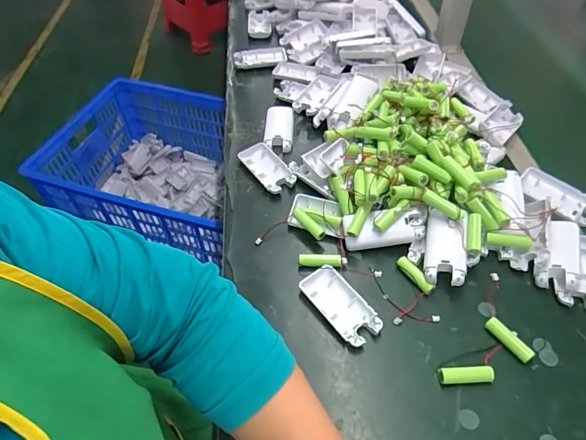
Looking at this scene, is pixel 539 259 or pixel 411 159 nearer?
pixel 539 259

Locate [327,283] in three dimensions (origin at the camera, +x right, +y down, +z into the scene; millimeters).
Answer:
(40, 73, 471)

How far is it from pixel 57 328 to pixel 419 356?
329 mm

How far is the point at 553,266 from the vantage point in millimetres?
446

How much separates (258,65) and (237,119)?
0.514 feet

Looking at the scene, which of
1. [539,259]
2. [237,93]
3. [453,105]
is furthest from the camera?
[237,93]

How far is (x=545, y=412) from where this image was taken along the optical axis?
378 mm

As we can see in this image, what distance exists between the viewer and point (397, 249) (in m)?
0.491

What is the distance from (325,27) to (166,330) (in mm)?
716

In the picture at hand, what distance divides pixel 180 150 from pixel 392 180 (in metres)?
1.221

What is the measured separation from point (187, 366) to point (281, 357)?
80mm

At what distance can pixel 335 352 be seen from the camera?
425 mm

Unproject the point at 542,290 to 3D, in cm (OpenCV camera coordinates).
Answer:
(27.8, 7.8, 45.3)

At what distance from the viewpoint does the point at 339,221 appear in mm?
517

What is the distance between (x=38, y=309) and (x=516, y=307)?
447 mm

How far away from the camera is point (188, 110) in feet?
4.654

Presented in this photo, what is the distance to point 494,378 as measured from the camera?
396mm

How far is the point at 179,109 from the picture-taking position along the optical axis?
4.697 ft

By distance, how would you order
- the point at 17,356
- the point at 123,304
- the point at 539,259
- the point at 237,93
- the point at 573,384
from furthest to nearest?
the point at 237,93, the point at 539,259, the point at 573,384, the point at 123,304, the point at 17,356

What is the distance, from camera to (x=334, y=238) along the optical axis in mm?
513

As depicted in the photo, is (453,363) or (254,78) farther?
(254,78)

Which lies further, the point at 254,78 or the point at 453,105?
the point at 254,78

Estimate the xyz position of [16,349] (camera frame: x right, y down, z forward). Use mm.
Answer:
(-146, 69, 217)
